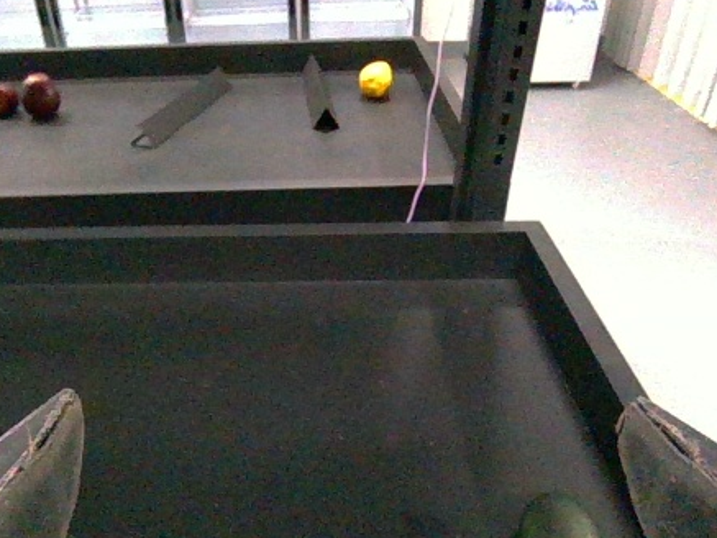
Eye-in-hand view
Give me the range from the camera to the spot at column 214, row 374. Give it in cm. 67.3 centimetres
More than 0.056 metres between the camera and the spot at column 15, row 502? yes
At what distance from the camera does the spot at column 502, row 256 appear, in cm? 82.5 centimetres
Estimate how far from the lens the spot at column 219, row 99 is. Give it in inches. 53.9 inches
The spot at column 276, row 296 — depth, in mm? 797 millimetres
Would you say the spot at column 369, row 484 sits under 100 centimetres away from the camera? yes
